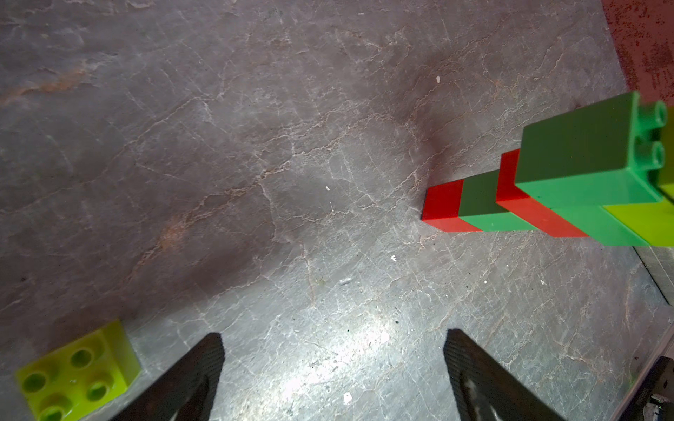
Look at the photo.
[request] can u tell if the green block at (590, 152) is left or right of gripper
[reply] Right.
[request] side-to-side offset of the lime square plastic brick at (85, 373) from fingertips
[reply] 116mm left.
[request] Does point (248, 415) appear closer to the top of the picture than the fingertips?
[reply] No.
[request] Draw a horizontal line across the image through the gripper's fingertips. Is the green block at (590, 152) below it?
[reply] No.
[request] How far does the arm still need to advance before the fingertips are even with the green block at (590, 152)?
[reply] 31mm.
